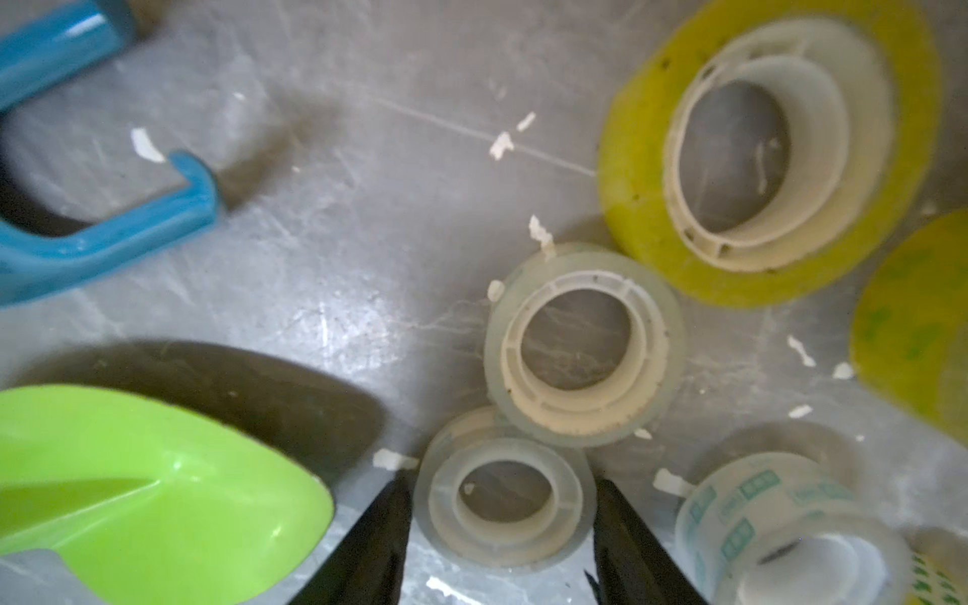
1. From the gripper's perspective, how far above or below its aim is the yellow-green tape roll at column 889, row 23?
up: 10.0 centimeters
